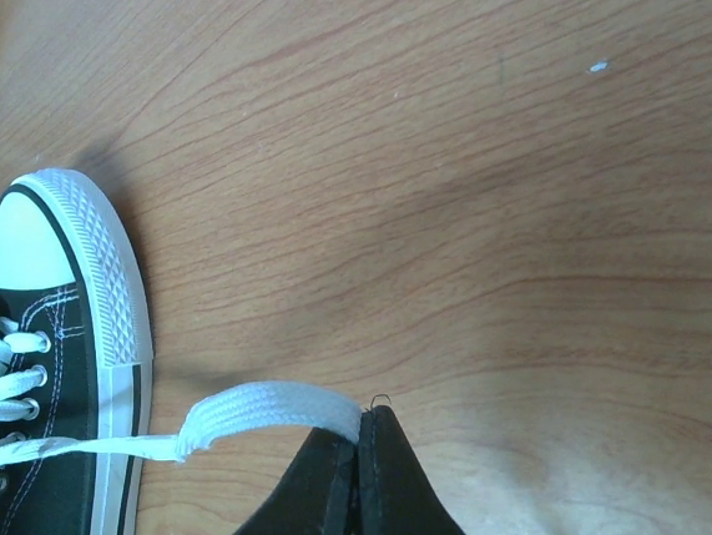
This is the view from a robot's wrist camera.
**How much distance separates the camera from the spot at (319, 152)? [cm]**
About 16.9 cm

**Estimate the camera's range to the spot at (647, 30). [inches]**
About 4.5 in

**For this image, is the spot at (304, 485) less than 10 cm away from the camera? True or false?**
True

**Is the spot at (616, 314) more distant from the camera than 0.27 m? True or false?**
False

